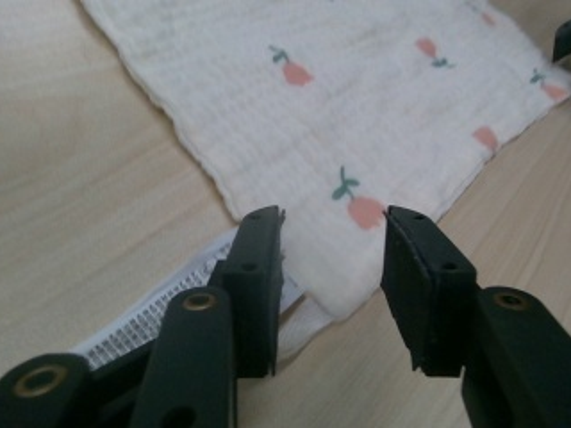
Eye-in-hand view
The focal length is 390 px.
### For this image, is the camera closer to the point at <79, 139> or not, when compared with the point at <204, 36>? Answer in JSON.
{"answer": true}

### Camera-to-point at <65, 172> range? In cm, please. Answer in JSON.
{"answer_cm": 13.1}

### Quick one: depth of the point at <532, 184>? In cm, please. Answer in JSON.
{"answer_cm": 20.2}

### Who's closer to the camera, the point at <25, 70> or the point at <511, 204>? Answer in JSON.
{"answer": "point at <25, 70>"}

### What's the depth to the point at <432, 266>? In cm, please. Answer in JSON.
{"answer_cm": 7.3}

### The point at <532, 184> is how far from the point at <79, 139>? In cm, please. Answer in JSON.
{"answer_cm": 21.5}

